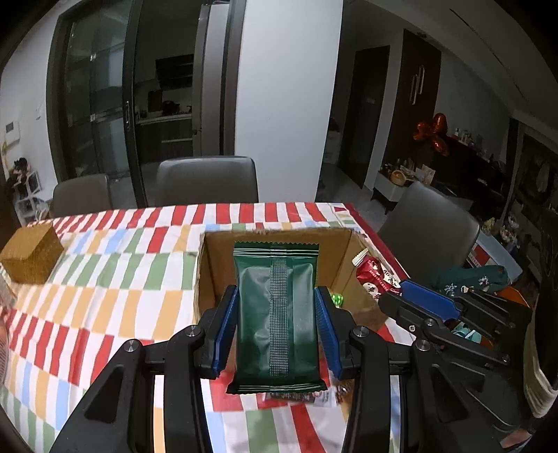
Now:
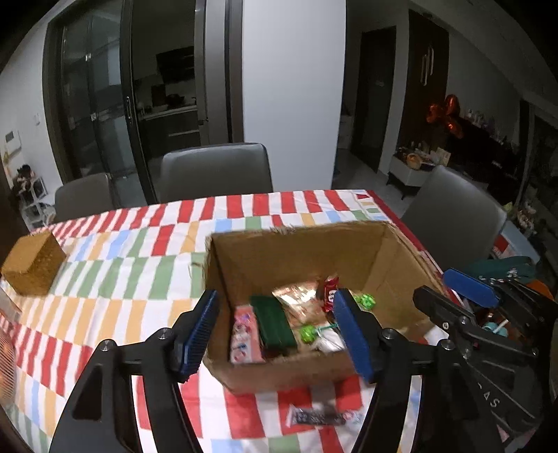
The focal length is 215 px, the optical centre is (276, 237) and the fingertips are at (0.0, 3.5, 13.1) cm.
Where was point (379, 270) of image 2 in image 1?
[346, 271]
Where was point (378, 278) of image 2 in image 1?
[345, 278]
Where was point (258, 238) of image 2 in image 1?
[243, 237]
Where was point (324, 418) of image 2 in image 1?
[295, 394]
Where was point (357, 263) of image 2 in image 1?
[327, 264]
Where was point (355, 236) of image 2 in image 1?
[324, 240]
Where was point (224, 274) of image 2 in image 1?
[213, 268]
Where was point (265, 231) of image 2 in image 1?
[248, 232]
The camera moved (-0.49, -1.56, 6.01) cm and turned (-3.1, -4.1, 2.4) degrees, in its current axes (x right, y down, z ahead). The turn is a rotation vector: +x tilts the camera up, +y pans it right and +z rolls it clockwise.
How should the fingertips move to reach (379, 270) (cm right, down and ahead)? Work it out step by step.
Match in image 1: (346, 271)
Lens distortion: too large to triangulate
Estimated depth ~ 28.8 cm
Right of the camera ~ 15.2 cm
Down from the camera ~ 4.8 cm
From the fingertips = (right, down, depth) - fingertips = (15.2, 4.8, 28.8) - (0.0, 3.5, 13.1) = (15.2, 1.3, 15.7) cm
Between the fingers? no
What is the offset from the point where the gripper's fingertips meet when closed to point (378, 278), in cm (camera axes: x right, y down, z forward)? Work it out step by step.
Match in image 1: (345, 278)
Lens distortion: too large to triangulate
Estimated depth ~ 29.2 cm
Right of the camera ~ 15.3 cm
Down from the camera ~ 6.1 cm
From the fingertips = (right, down, depth) - fingertips = (15.3, 6.1, 29.2) - (0.0, 3.5, 13.1) = (15.3, 2.6, 16.1) cm
Between the fingers? no
